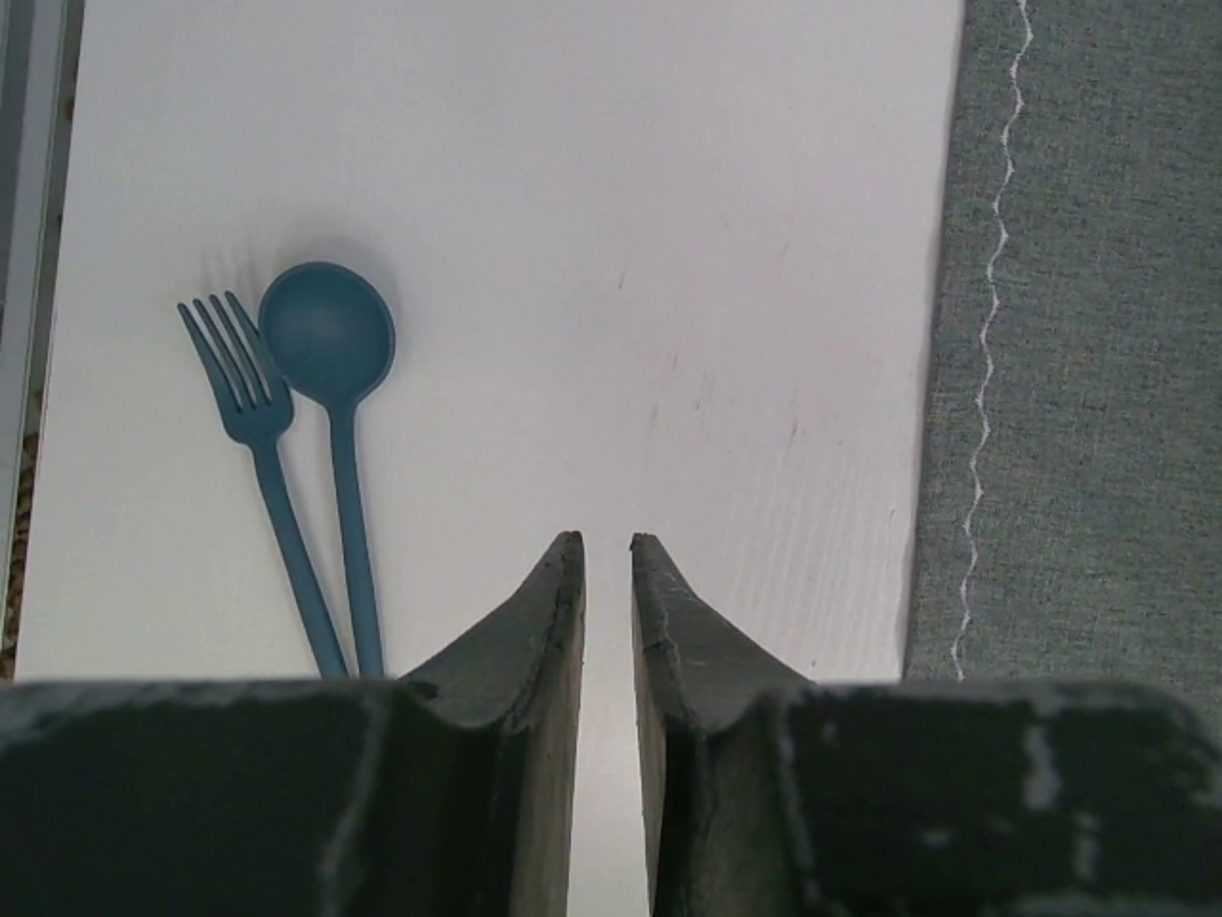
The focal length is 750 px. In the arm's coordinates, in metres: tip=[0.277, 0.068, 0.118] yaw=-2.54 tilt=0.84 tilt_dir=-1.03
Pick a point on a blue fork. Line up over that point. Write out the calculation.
Blue fork: at (249, 386)
Where the gripper would land: (591, 502)
Offset right in the picture: about -0.111 m
Offset up in the picture: about 0.040 m
Picture right, in the arm's axes = (cos(yaw), sin(yaw)) = (cos(-2.54), sin(-2.54)) = (-0.824, -0.566)
Picture up, in the arm's axes = (-sin(yaw), cos(yaw)) = (0.566, -0.824)
Move = offset right * picture right + offset up * picture up = -0.111 * (-0.824, -0.566) + 0.040 * (0.566, -0.824) = (0.114, 0.030) m
Goal = tip + move = (0.277, 0.068) + (0.114, 0.030) = (0.391, 0.098) m
Distance to move = sqrt(0.114^2 + 0.030^2) = 0.118 m
Already lined up (within 0.02 m)? 0.118 >= 0.02, so no
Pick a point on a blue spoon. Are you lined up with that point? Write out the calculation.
Blue spoon: at (325, 323)
Where the gripper would land: (591, 502)
Offset right in the picture: about -0.082 m
Offset up in the picture: about 0.059 m
Picture right, in the arm's axes = (cos(yaw), sin(yaw)) = (cos(-2.54), sin(-2.54)) = (-0.824, -0.566)
Picture up, in the arm's axes = (-sin(yaw), cos(yaw)) = (0.566, -0.824)
Move = offset right * picture right + offset up * picture up = -0.082 * (-0.824, -0.566) + 0.059 * (0.566, -0.824) = (0.101, -0.002) m
Goal = tip + move = (0.277, 0.068) + (0.101, -0.002) = (0.378, 0.066) m
Distance to move = sqrt(0.101^2 + (-0.002)^2) = 0.101 m
Lined up (within 0.02 m)? 0.101 >= 0.02, so no
